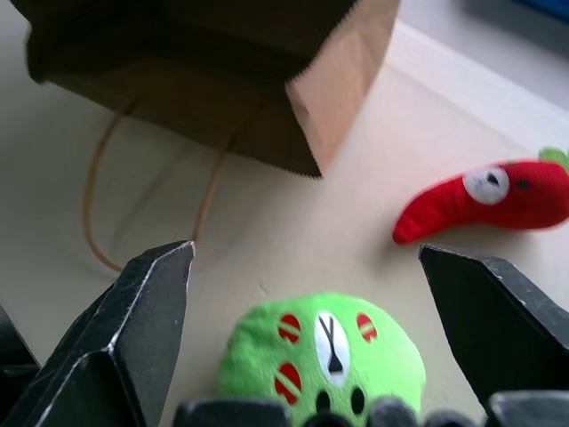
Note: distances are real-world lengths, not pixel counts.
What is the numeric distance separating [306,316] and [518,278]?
0.098m

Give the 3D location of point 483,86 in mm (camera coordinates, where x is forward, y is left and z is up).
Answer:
(278, -163, 102)

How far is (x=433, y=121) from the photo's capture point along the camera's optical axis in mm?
264

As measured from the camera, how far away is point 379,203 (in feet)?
0.766

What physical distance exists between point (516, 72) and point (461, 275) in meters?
0.283

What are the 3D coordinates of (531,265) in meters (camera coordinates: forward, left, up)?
(0.209, -0.152, -0.031)

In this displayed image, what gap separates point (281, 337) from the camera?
0.153 metres

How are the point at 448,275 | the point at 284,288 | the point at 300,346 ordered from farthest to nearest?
the point at 284,288 → the point at 300,346 → the point at 448,275

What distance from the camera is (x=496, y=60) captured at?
29.1 cm

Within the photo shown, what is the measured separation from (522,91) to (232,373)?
11.70 inches

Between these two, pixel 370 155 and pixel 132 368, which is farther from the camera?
pixel 370 155

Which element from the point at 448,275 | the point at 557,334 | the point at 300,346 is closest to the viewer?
the point at 557,334

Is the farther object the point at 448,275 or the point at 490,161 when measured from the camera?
the point at 490,161

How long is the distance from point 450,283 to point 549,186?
0.524 feet

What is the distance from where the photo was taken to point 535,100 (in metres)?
0.269

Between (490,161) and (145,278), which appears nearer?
(145,278)

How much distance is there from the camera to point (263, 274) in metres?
0.216

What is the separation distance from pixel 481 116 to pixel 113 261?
0.928ft

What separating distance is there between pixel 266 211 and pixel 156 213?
74 millimetres

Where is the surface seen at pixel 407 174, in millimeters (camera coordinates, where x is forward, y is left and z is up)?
(242, -89, 27)

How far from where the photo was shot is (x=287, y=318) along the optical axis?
0.157m

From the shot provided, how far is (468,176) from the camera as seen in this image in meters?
0.217

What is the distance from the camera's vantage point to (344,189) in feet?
0.786
